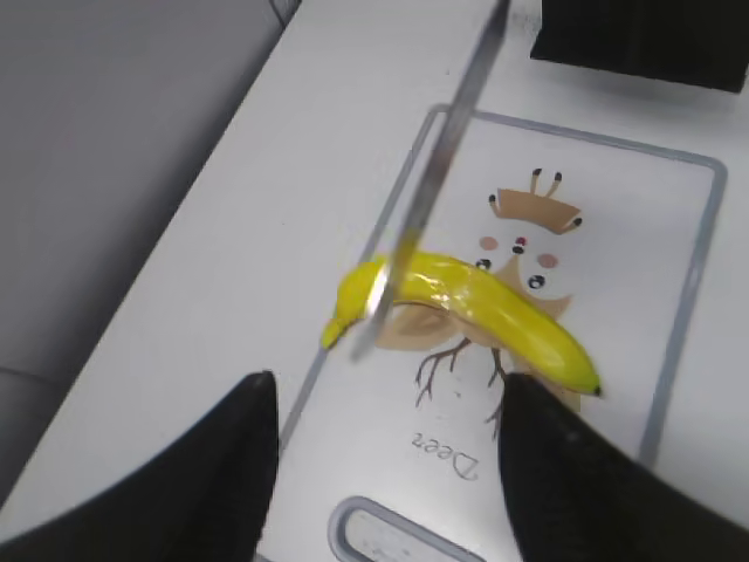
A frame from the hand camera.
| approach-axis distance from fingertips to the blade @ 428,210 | 30.2 cm |
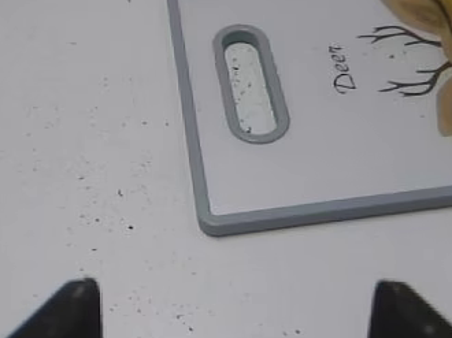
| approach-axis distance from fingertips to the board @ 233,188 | 25.7 cm |
